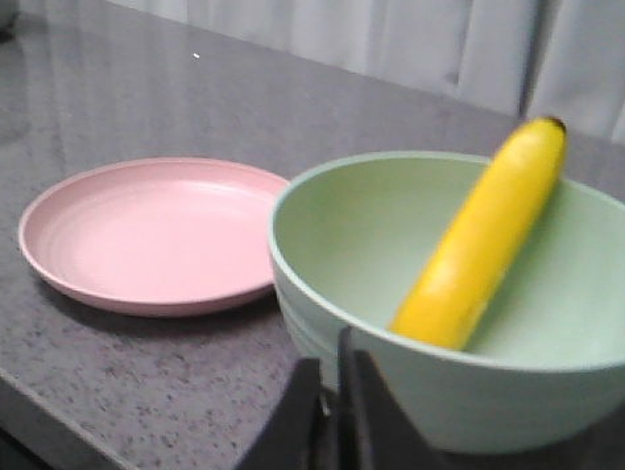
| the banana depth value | 35.4 cm |
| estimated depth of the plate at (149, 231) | 48.0 cm |
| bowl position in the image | (565, 375) |
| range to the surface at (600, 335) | 34.3 cm |
